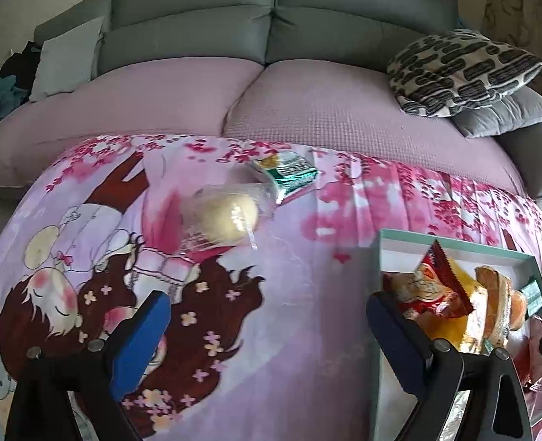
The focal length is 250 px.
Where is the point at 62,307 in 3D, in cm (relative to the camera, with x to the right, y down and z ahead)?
(-21.3, 8.8, 17.4)

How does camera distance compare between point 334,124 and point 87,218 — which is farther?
point 334,124

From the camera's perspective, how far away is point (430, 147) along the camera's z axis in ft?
1.243

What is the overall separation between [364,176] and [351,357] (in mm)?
232

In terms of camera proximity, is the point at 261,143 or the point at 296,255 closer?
the point at 296,255

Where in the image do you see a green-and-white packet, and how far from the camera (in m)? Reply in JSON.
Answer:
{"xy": [288, 173], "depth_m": 0.272}

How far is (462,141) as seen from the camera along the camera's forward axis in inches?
15.76

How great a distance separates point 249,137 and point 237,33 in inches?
24.51

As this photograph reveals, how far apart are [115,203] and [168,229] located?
8.5 centimetres

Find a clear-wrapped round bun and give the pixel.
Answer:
[226, 216]

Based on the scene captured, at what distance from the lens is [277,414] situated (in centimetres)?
14.3

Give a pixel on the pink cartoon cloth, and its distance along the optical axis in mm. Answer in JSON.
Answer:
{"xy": [292, 350], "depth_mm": 177}

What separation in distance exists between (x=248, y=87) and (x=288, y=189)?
1.615 feet

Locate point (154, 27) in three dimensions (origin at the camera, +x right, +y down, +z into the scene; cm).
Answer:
(-45.7, -76.8, 67.8)

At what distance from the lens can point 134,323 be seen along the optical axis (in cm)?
7.9

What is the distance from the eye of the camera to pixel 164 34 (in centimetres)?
68.8

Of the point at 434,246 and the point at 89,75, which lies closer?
the point at 434,246

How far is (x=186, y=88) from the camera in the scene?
52.4cm

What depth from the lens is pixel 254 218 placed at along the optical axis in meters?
0.227

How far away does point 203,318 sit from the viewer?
0.627 feet
